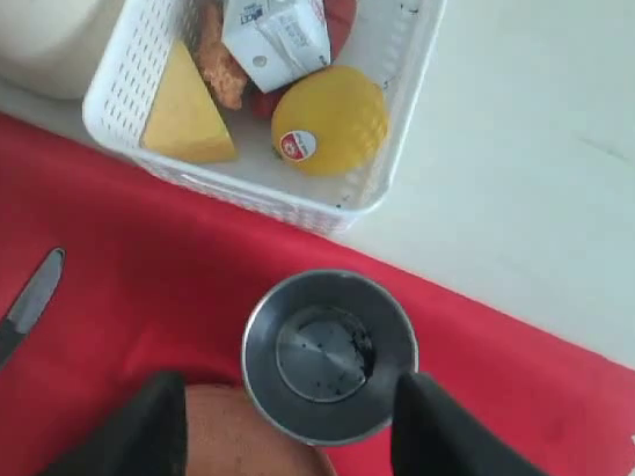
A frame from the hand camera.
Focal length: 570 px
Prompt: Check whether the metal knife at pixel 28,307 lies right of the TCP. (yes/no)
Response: No.

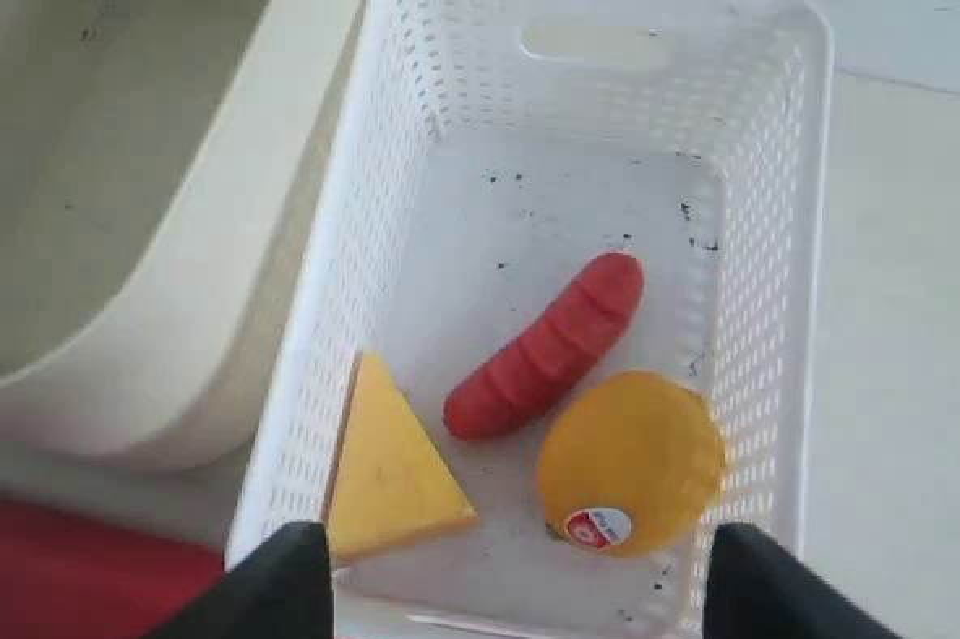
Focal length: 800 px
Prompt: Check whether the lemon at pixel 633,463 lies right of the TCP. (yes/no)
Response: Yes.

